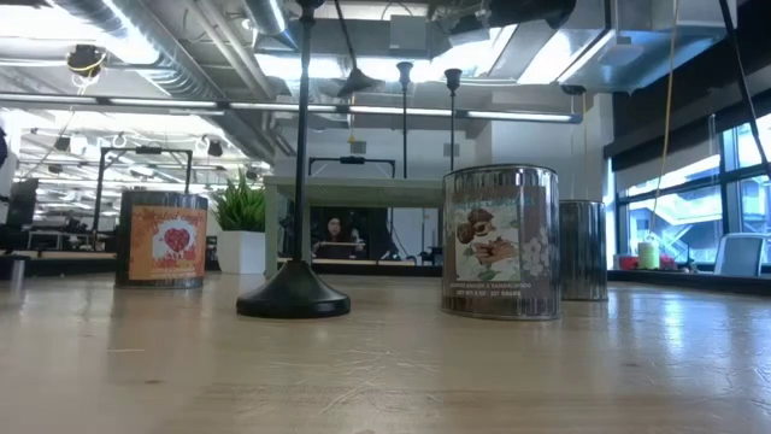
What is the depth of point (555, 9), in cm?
40.6
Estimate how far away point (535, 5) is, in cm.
40.7
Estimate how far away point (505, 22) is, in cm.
40.9
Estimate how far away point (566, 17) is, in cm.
44.8
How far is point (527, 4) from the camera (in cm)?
40.7
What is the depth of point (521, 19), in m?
0.412
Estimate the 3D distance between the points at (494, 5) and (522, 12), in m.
0.050
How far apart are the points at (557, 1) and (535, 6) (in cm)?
2.2
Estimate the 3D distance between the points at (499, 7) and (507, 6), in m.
0.009
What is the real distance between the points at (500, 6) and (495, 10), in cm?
0.5
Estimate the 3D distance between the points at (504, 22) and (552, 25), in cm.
9.4
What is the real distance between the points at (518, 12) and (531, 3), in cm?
1.6
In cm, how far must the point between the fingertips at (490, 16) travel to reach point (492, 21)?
1.6
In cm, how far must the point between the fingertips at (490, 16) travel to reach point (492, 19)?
1.6
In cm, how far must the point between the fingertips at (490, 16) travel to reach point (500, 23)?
1.9
